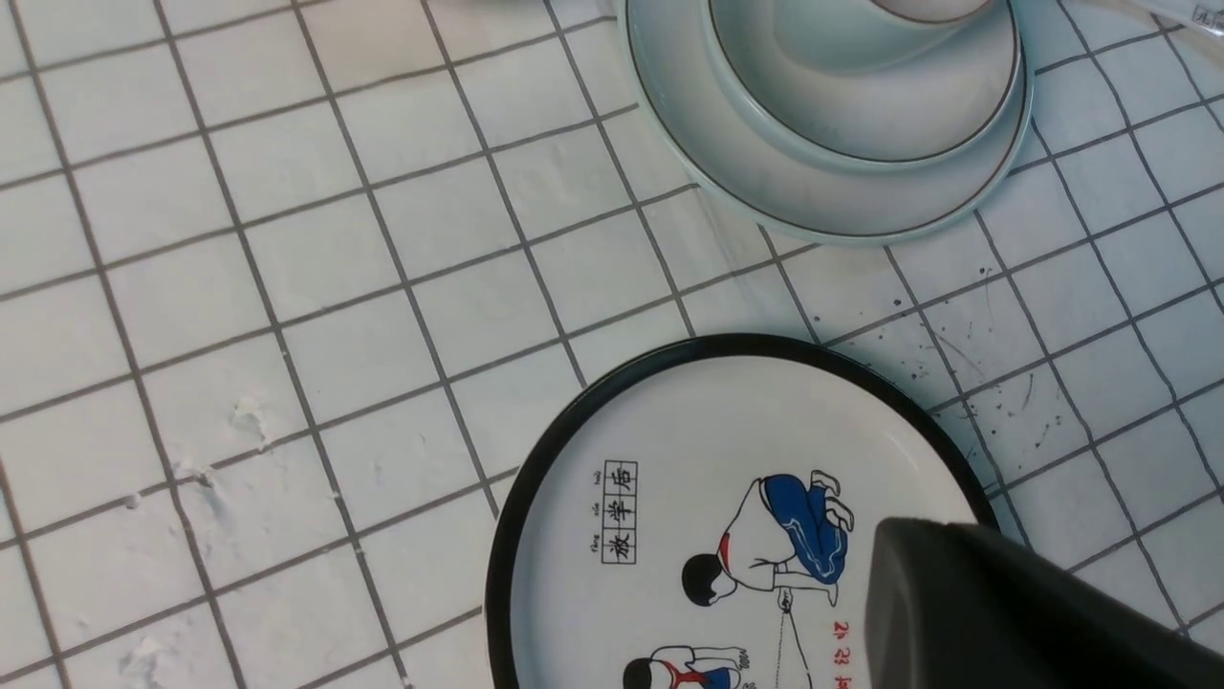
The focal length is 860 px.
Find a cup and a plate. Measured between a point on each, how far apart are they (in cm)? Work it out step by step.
Cup: at (839, 34), depth ≈ 31.1 cm
Plate: at (720, 470), depth ≈ 32.0 cm
Gap across the image ≈ 16.3 cm
Depth gap = 32.0 - 31.1 = 0.9 cm
Distance = sqrt(gap across the image^2 + depth gap^2) = sqrt(16.3^2 + 0.9^2) = 16.3 cm
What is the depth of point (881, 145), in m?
0.35
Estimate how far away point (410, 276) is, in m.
0.32
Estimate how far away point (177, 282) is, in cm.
30.4
